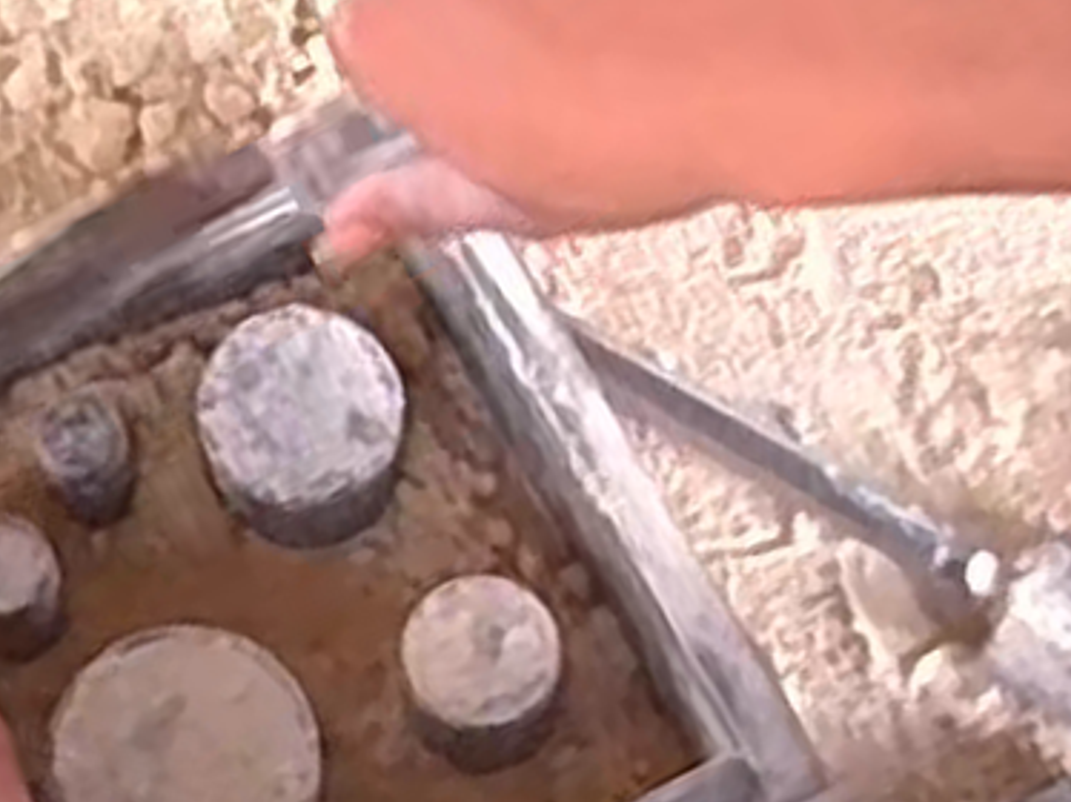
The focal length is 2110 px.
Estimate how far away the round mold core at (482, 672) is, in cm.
61.2
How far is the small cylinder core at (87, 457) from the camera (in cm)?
62.8
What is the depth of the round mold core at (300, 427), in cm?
63.9
